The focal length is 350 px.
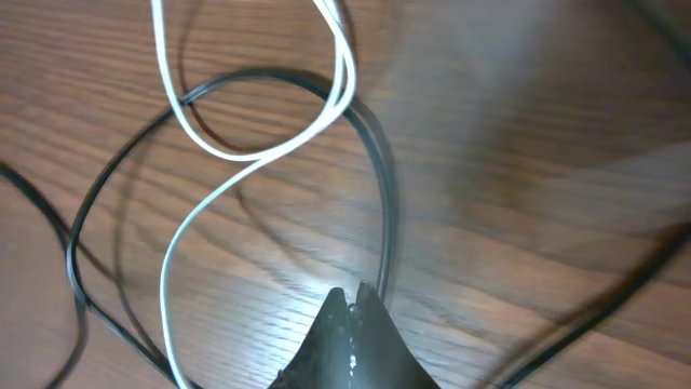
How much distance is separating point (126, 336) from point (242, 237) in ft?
0.346

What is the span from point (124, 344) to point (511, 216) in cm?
23.6

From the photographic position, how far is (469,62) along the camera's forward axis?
6.31 inches

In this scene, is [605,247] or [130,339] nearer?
[605,247]

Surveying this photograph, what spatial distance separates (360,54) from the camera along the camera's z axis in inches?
6.85

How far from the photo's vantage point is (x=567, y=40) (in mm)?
149

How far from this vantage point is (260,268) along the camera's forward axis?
19.1 centimetres

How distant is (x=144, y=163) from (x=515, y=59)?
0.686 ft

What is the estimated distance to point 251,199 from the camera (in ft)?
0.629

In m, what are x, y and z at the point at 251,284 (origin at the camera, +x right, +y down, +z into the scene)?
(-0.050, 0.050, 0.192)

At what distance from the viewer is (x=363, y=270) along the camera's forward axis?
0.175 m

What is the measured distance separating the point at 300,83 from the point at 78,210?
17.0 cm

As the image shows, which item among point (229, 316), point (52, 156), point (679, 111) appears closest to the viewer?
point (679, 111)

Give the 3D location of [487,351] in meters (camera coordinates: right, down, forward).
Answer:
(0.067, 0.073, 0.160)

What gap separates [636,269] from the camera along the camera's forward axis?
144mm

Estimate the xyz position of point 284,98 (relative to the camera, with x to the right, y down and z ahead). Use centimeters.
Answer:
(-3.1, -5.0, 18.5)

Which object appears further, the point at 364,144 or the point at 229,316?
the point at 229,316

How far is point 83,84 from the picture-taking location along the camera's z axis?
0.223 meters

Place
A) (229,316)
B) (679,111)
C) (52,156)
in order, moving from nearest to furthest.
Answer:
(679,111) < (229,316) < (52,156)

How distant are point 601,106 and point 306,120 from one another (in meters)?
0.133

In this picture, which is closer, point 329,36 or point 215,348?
point 329,36

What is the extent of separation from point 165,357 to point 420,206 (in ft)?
0.576

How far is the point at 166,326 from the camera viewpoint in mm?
209
